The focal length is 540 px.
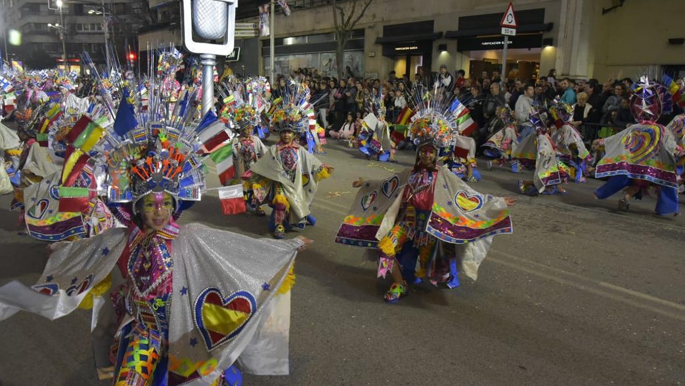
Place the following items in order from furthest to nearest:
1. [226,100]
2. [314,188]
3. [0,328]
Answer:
[226,100]
[314,188]
[0,328]

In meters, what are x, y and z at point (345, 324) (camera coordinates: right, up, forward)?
(0.02, -1.07, 4.42)

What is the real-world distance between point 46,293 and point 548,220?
6.83m

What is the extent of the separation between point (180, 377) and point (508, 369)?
7.25ft

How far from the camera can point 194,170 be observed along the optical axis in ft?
9.68

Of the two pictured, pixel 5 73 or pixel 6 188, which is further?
pixel 5 73

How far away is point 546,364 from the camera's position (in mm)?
3835

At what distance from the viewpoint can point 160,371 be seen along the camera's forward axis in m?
2.83

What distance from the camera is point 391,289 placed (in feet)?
16.2

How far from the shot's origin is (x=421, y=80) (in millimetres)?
14979

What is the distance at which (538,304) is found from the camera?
4.88m

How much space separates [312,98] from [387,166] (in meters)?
7.38

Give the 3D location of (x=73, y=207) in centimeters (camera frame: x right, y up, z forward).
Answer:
(-159, -9, 316)

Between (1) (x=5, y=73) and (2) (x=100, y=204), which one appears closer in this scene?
(2) (x=100, y=204)

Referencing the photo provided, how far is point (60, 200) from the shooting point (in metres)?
3.16

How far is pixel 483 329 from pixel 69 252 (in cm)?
309

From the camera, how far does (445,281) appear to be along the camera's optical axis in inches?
199

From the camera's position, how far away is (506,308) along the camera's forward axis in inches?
189

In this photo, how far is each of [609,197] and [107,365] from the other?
8763 millimetres

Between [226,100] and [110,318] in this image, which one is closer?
[110,318]

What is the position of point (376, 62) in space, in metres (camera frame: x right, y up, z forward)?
(1.47, 5.67, 23.76)

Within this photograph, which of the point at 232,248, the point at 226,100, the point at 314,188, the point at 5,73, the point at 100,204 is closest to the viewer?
the point at 232,248

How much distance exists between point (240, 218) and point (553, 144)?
5.72m
